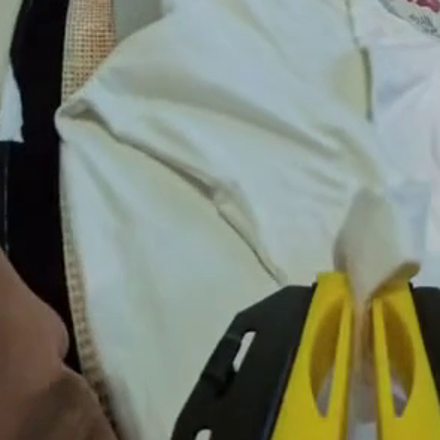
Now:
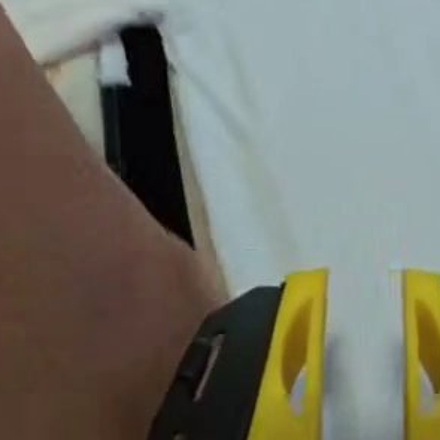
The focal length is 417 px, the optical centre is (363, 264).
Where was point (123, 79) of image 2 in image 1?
[16, 138]
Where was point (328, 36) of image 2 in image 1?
[217, 113]
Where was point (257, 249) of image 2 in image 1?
[132, 320]
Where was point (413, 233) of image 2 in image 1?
hidden
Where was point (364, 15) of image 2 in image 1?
[254, 94]
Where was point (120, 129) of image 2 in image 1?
[10, 191]
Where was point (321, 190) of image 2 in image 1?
[197, 264]
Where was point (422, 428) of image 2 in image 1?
moved
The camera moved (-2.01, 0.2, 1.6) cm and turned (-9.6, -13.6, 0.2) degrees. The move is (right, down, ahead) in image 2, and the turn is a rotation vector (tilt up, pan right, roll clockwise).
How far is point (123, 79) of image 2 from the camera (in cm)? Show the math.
Match in image 1: (16, 138)
Lens distortion: too large to triangulate
Depth ≈ 28.5 cm
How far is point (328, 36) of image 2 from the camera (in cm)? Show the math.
Match in image 1: (217, 113)
Lens distortion: too large to triangulate
Depth ≈ 33.9 cm
